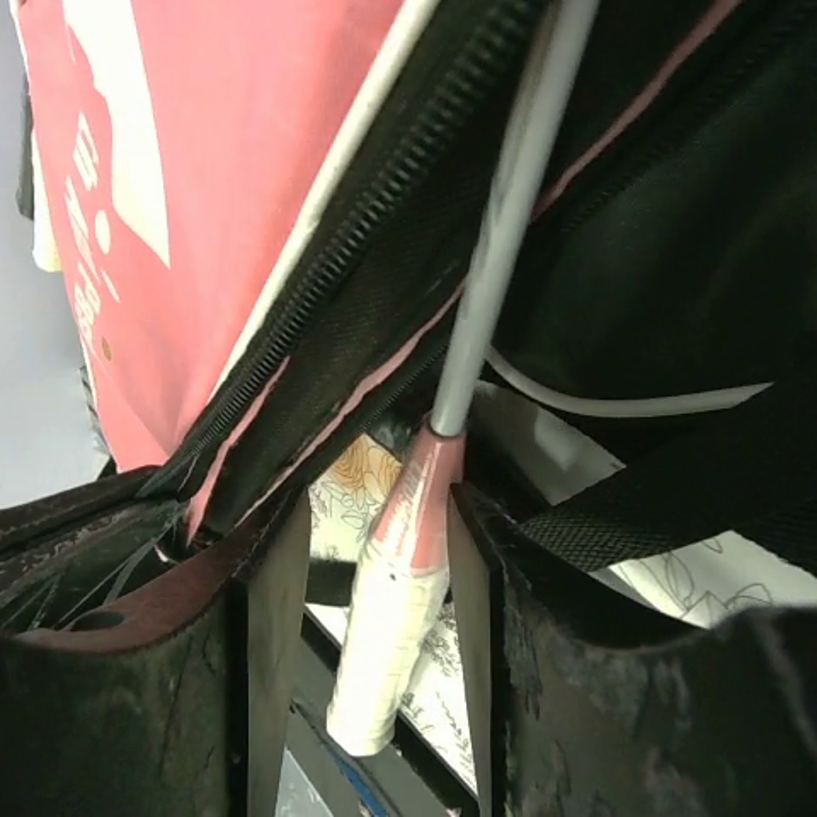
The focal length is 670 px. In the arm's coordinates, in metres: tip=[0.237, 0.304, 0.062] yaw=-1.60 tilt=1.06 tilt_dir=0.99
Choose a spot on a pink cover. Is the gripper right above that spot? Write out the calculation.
Pink cover: at (188, 118)
Where the gripper would land: (401, 493)
Error right in the picture ≈ -0.024 m
Error up in the picture ≈ 0.079 m
Picture right, in the arm's axes = (cos(yaw), sin(yaw)) = (cos(-1.60), sin(-1.60)) = (-0.029, -1.000)
Picture up, in the arm's axes = (-sin(yaw), cos(yaw)) = (1.000, -0.029)
Move = error right × picture right + error up × picture up = -0.024 × (-0.029, -1.000) + 0.079 × (1.000, -0.029) = (0.080, 0.022) m
New position = tip + move = (0.237, 0.304) + (0.080, 0.022) = (0.317, 0.326) m
Distance to move = √(0.080² + 0.022²) = 0.083 m
Lined up (within 0.02 m)? 0.083 ≥ 0.02, so no
